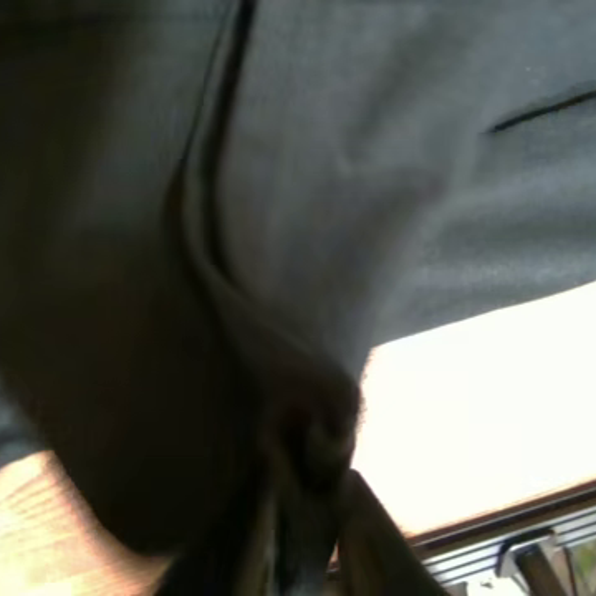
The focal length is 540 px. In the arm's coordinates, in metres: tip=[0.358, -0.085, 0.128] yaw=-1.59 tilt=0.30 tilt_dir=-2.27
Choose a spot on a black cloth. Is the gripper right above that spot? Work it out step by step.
Black cloth: at (201, 191)
Spot straight below the gripper: (230, 193)
Error right in the picture: about -0.010 m
Error up in the picture: about 0.001 m
Picture right, in the arm's axes = (cos(yaw), sin(yaw)) = (cos(-1.59), sin(-1.59)) = (-0.019, -1.000)
Picture up, in the arm's axes = (-sin(yaw), cos(yaw)) = (1.000, -0.019)
Move = error right * picture right + error up * picture up = -0.010 * (-0.019, -1.000) + 0.001 * (1.000, -0.019) = (0.001, 0.010) m
Target = tip + move = (0.358, -0.085) + (0.001, 0.010) = (0.359, -0.075) m
Length of the move = sqrt(0.001^2 + 0.010^2) = 0.010 m
Lined up (within 0.02 m)? 0.010 < 0.02, so yes
